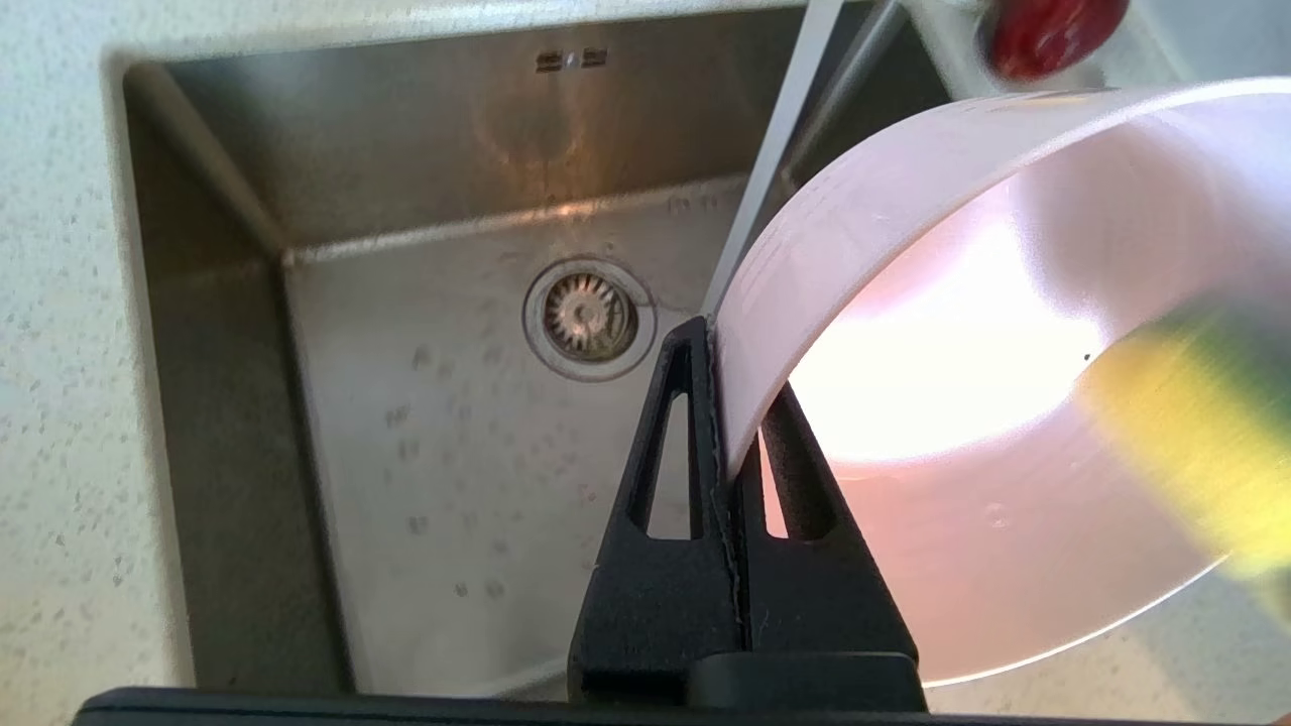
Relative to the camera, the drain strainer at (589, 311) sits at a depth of 58 cm.
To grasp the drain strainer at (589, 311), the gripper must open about 12 cm.
